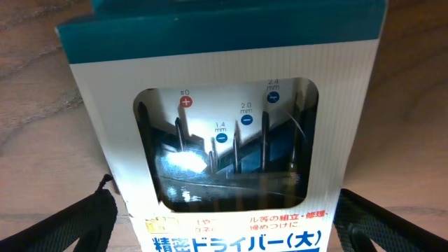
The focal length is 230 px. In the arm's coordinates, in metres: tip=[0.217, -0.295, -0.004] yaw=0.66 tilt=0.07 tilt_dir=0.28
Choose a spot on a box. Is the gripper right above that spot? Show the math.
Box: at (240, 198)
Going straight down, the gripper lands at: (221, 208)
Gap right in the picture ≈ 0.006 m
Gap up in the picture ≈ 0.016 m
Picture right, in the arm's axes = (cos(yaw), sin(yaw)) = (cos(0.66), sin(0.66)) = (0.790, 0.613)
Picture up, in the arm's axes = (-sin(yaw), cos(yaw)) = (-0.613, 0.790)
Move = gap right × picture right + gap up × picture up = 0.006 × (0.790, 0.613) + 0.016 × (-0.613, 0.790) = (-0.005, 0.016) m
Target = tip + move = (0.217, -0.295) + (-0.005, 0.016) = (0.212, -0.279) m
Length of the move = √((-0.005)² + 0.016²) = 0.017 m
Lined up (within 0.02 m)? 0.017 < 0.02, so yes
